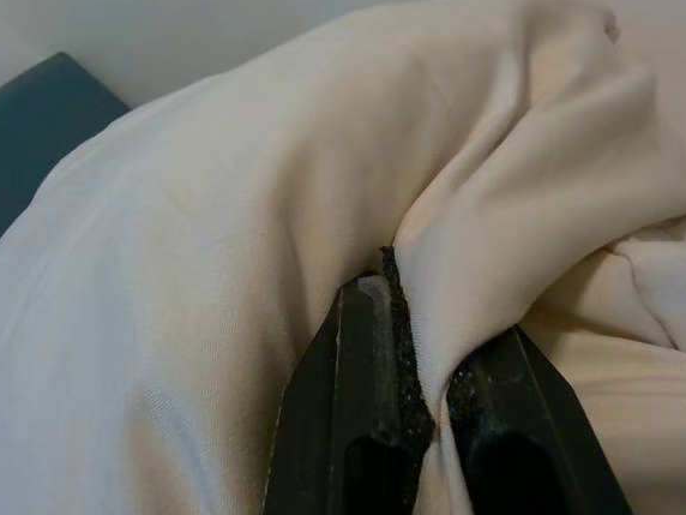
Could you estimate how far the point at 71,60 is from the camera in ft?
3.141

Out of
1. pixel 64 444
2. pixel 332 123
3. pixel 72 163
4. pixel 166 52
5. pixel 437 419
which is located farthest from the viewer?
pixel 166 52

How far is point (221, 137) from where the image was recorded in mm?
119

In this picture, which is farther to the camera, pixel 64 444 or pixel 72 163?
pixel 72 163

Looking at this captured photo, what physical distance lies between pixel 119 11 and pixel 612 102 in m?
0.990

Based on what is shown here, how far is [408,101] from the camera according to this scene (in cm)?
11.8

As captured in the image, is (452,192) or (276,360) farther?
(452,192)

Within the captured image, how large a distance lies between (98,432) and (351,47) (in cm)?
10.6

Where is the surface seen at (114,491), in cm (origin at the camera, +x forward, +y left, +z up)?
(7.2, 3.2, -3.3)

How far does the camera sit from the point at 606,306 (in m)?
0.092

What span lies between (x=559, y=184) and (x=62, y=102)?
100.8 cm

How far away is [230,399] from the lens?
72 mm

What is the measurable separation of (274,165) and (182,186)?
23 mm

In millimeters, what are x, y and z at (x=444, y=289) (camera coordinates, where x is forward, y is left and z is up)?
(72, -15, -5)

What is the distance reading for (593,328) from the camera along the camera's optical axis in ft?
0.307

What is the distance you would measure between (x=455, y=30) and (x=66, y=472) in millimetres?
135

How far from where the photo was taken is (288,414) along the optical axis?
2.52 inches

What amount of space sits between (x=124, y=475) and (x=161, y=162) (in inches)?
2.95

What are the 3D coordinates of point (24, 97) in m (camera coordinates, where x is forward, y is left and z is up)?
(0.853, 0.550, 0.276)

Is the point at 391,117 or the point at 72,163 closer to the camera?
the point at 391,117

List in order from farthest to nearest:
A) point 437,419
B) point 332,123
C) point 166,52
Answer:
point 166,52 → point 332,123 → point 437,419

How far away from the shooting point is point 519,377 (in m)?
0.064

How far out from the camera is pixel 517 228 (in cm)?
8.4
